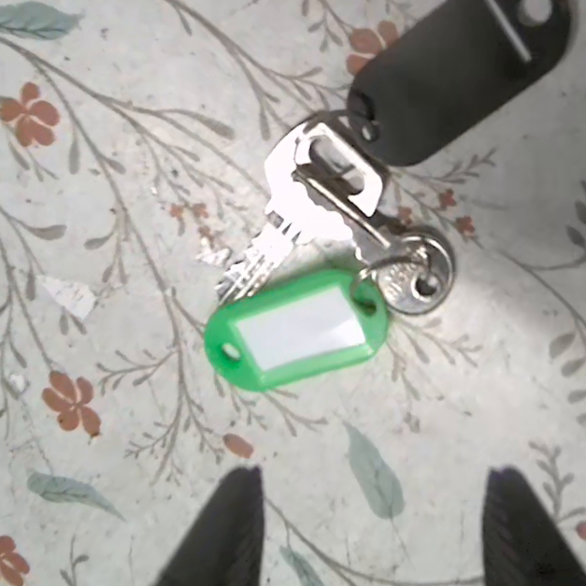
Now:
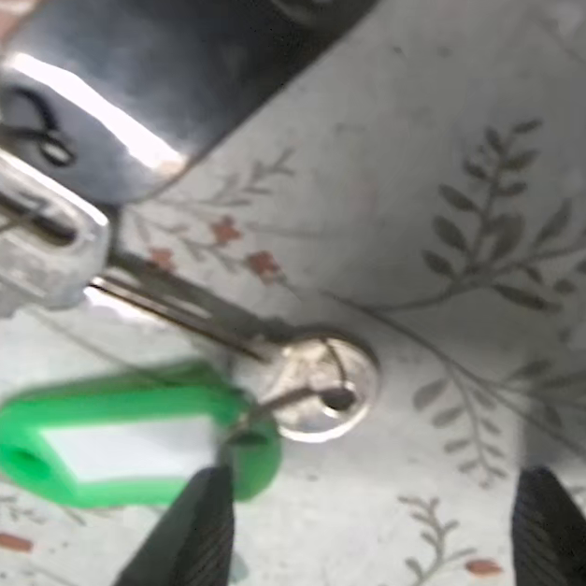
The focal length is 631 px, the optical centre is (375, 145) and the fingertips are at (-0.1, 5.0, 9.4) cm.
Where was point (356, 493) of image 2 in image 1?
[498, 433]
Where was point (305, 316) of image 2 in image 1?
[484, 268]
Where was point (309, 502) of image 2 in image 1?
[462, 438]
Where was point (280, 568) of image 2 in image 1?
[429, 506]
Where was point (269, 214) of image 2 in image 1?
[475, 190]
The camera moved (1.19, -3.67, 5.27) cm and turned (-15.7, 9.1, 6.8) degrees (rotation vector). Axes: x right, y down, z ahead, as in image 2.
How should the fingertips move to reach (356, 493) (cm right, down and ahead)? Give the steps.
Match in image 1: (498, 433)
Lens distortion: small
With the camera's turn undone = (498, 433) rotated by (15.7, -9.1, -6.8) degrees = (411, 231)
Disparity in y = 231 − 493 = -262 px
Pixels from centre = 231 − 145 = 86 px
Depth = (focal length × move down − pixels from centre × move ahead) / disparity = (631 × (-3.67) − 86 × 5.27) / (-262) = (-2315.77 − 453.22) / (-262) = -2768.99 / (-262) = 10.6 cm
Right of the camera ≈ -0.3 cm
Down from the camera ≈ 5.5 cm
Offset = (right, down, depth) − fingertips = (-0.3, 5.5, 10.6) − (-0.1, 5.0, 9.4) = (-0.2, 0.5, 1.2) cm
Would the fingertips close on that exact spot? maybe
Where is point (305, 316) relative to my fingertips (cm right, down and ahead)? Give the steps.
Match in image 1: (484, 268)
Lens distortion: small
With the camera's turn undone = (484, 268) rotated by (15.7, -9.1, -6.8) degrees = (385, 85)
Disparity in y = 85 − 316 = -231 px
Pixels from centre = 85 − 145 = -60 px
Depth = (focal length × move down − pixels from centre × move ahead) / disparity = (631 × (-3.67) − (-60) × 5.27) / (-231) = (-2315.77 − (-316.2)) / (-231) = -1999.57 / (-231) = 8.7 cm
Right of the camera ≈ -1.0 cm
Down from the camera ≈ 2.2 cm
Offset = (right, down, depth) − fingertips = (-1.0, 2.2, 8.7) − (-0.1, 5.0, 9.4) = (-0.9, -2.8, -0.7) cm
Would the fingertips close on that exact spot? no
